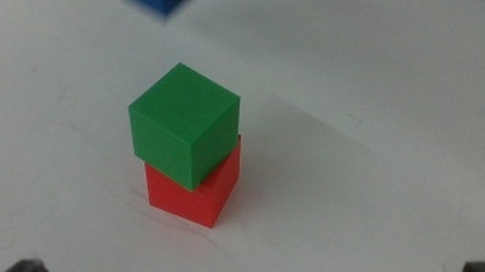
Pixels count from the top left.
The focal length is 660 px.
Input: Judging by the image, how wide do you think the green cube at (184,113) is, in millimeters? A rough figure will do.
Output: 69 mm
Input: Estimate how far from the lens the green cube at (184,113) is. (Unit: millimeters) A rough figure will do.
Output: 412 mm
Input: I want to know how far the red cube at (197,204) is from the camera. (Unit: millimeters) A rough figure will do.
Output: 459 mm
